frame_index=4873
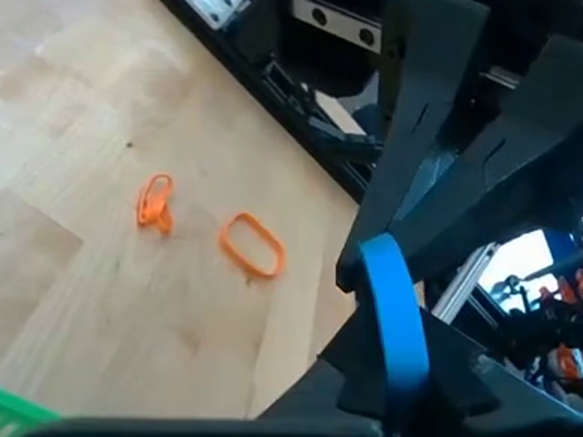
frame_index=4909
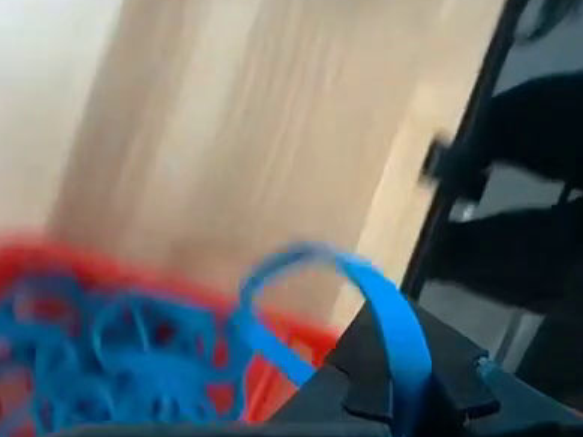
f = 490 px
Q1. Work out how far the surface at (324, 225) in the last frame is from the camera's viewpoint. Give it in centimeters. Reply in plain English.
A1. Close to 23.9 cm.

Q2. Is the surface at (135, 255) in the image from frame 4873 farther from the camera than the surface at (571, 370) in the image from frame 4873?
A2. no

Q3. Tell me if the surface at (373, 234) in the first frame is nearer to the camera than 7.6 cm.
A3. no

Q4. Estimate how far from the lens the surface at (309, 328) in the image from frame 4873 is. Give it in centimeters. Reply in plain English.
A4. I'd estimate 40.6 cm.

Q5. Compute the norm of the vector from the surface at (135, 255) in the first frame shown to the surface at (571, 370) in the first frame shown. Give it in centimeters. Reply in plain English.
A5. About 360.2 cm apart.

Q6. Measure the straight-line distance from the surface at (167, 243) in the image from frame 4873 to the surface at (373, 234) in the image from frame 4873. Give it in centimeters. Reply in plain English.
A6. Roughly 25.4 cm in a straight line.

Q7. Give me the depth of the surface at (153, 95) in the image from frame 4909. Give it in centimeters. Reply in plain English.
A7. About 18.5 cm.

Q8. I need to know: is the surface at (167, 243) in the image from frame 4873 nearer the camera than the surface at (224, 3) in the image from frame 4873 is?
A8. yes

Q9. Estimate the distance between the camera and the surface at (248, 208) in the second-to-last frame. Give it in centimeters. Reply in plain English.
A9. I'd estimate 42.5 cm.

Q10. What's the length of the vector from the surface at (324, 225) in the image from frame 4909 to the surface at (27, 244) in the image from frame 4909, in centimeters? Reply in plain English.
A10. About 12.4 cm apart.

